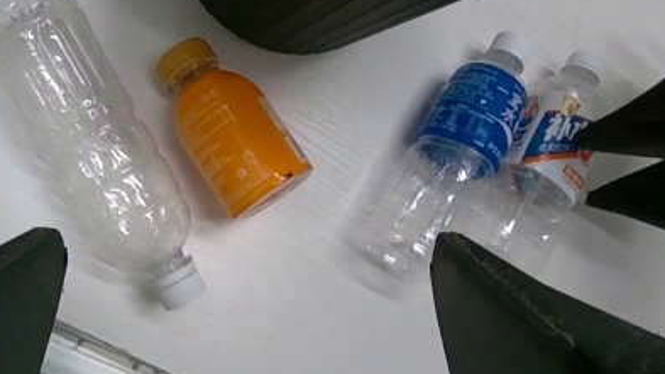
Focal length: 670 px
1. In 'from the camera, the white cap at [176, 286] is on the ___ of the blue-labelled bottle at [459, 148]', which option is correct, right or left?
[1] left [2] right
[1] left
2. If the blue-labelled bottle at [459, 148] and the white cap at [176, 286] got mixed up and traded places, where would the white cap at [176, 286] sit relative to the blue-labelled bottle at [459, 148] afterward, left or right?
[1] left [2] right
[2] right
